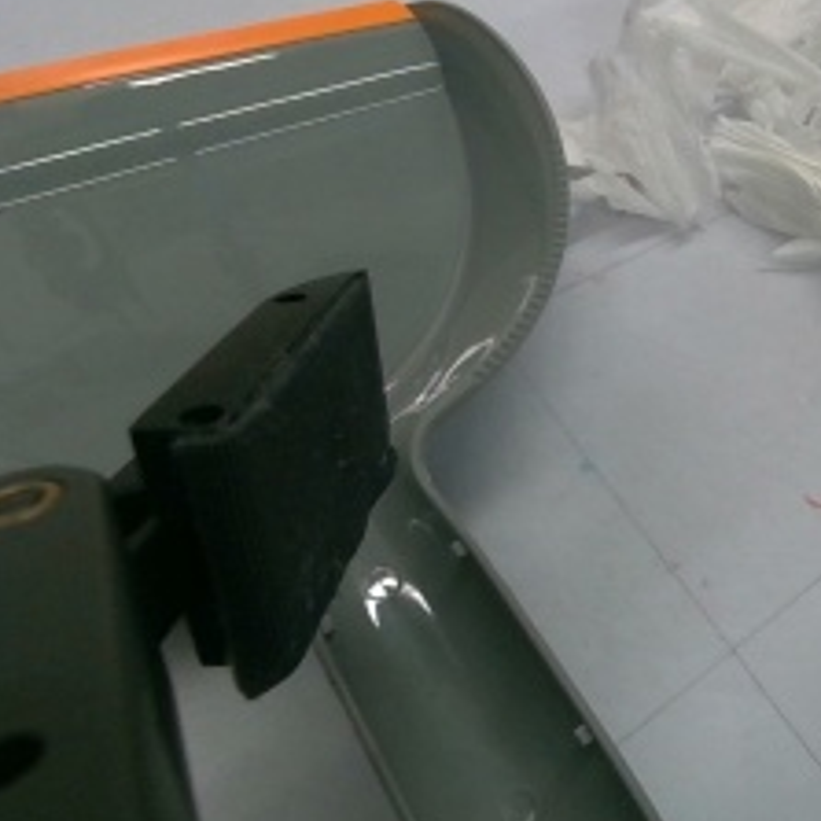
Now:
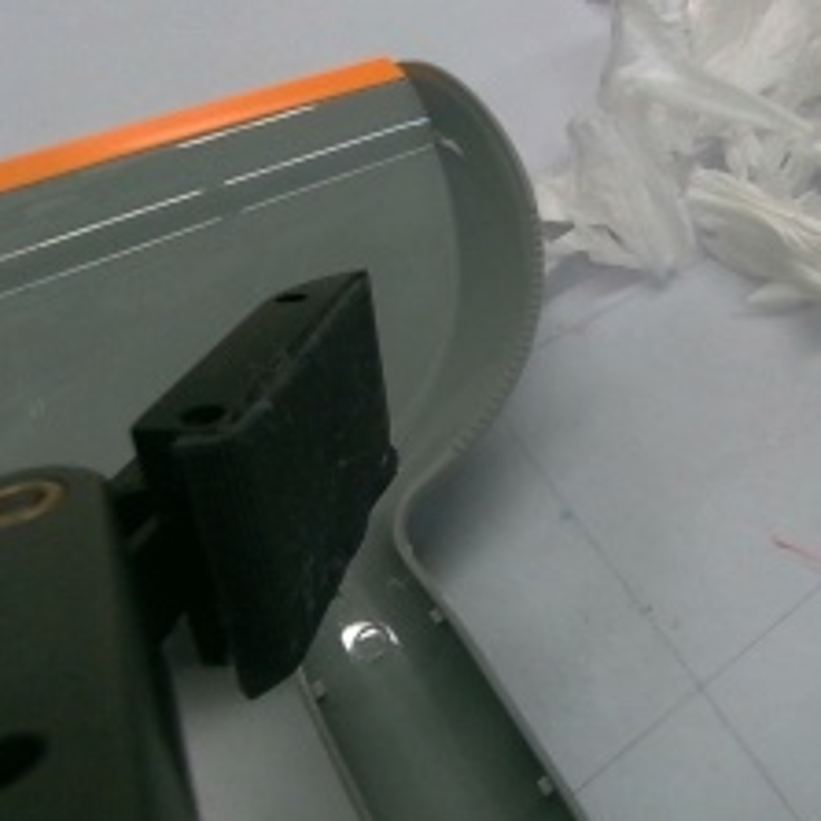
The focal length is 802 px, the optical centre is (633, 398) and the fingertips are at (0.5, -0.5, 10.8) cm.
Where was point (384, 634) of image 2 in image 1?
[403, 584]
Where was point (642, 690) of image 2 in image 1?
[671, 652]
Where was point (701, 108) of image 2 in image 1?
[727, 55]
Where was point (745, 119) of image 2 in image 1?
[771, 71]
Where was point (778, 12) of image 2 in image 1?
out of view
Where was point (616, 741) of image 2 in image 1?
[645, 706]
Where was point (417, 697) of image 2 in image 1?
[440, 645]
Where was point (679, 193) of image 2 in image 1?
[703, 141]
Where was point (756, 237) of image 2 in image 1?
[782, 189]
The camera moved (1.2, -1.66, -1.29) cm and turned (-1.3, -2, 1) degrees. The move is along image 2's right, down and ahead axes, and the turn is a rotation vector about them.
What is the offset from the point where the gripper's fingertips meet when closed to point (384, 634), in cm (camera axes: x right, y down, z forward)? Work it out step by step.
Match in image 1: (403, 584)
Lens distortion: small
Without the rotation = (403, 584) rotated by (1.3, 2, -1) degrees = (437, 567)
Parallax in y = 567 - 634 = -67 px
Pixels from centre = 567 - 398 = 169 px
Depth = (focal length · move down - pixels from centre · move ahead) / parallax = (802 · (-1.66) - 169 · (-1.29)) / (-67) = (-1331.32 - (-218.01)) / (-67) = -1113.31 / (-67) = 16.6 cm
Right of the camera = (x - centre x) · depth / focal length = (384 - 633) · 16.6 / 802 = -5.2 cm
Down from the camera = (y - centre y) · depth / focal length = (634 - 398) · 16.6 / 802 = 4.9 cm
From the fingertips = (right, down, depth) - fingertips = (-5.2, 4.9, 16.6) - (0.5, -0.5, 10.8) = (-5.7, 5.4, 5.8) cm
If I closed now, would that point be between the fingertips? no
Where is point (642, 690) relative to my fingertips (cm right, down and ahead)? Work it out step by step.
Match in image 1: (671, 652)
Lens distortion: small
Without the rotation = (671, 652) rotated by (1.3, 2, -1) degrees = (703, 632)
Parallax in x = 703 - 642 = 61 px
Pixels from centre = 703 - 633 = 70 px
Depth = (focal length · move right - pixels from centre · move ahead) / parallax = (802 · 1.2 - 70 · (-1.29)) / 61 = (962.4 - (-90.3)) / 61 = 1052.7 / 61 = 17.3 cm
Right of the camera = (x - centre x) · depth / focal length = (642 - 633) · 17.3 / 802 = 0.2 cm
Down from the camera = (y - centre y) · depth / focal length = (690 - 398) · 17.3 / 802 = 6.3 cm
From the fingertips = (right, down, depth) - fingertips = (0.2, 6.3, 17.3) - (0.5, -0.5, 10.8) = (-0.3, 6.8, 6.5) cm
If I closed now, would that point be between the fingertips? no
